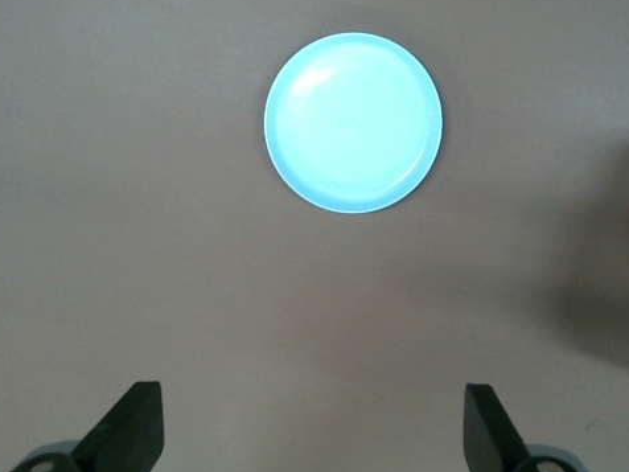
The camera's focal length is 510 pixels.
Prompt: Width of the light blue plate please. Measure in inches.
Response: 7.3 in

Prompt: Along the viewing direction, how far away is the light blue plate, in inches?
Response: 21.4 in

